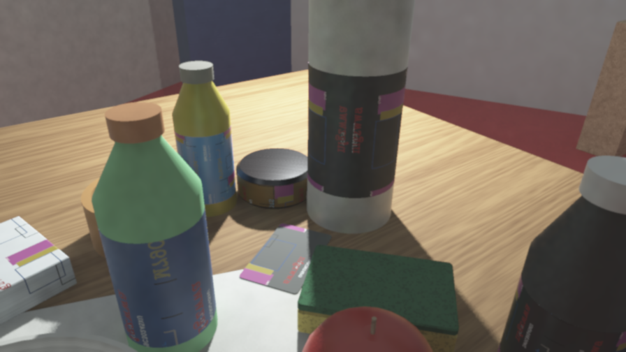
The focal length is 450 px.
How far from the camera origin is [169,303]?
0.28m

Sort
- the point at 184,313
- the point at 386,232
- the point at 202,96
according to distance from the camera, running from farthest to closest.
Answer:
the point at 386,232 → the point at 202,96 → the point at 184,313

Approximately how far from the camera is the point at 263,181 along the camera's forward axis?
45.8 centimetres

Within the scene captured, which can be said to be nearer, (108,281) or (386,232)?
(108,281)

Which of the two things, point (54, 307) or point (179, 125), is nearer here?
point (54, 307)

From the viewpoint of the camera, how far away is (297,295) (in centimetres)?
36.2

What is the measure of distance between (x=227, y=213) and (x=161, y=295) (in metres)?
0.19

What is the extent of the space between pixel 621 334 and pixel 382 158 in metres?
0.23

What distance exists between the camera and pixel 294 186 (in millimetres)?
464

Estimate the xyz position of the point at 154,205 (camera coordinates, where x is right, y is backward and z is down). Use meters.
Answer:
(-0.088, -0.251, 0.016)

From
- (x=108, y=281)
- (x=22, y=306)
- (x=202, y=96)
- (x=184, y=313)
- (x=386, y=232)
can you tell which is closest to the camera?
(x=184, y=313)

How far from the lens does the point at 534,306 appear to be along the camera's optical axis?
0.22 metres

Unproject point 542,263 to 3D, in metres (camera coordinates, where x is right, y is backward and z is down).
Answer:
(0.109, -0.214, 0.042)

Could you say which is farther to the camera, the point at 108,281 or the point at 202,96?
the point at 202,96

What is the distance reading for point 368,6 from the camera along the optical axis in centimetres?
33.8

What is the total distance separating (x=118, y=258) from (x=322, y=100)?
0.677ft

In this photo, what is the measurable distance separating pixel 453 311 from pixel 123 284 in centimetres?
21.7

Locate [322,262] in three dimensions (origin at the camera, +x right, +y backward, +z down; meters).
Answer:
(0.007, -0.355, 0.068)

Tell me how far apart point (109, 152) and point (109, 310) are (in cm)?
29.8

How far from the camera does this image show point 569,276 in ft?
0.67

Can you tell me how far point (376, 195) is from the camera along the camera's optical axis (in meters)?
0.42

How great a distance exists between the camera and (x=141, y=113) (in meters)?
0.25

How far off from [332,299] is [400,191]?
222mm
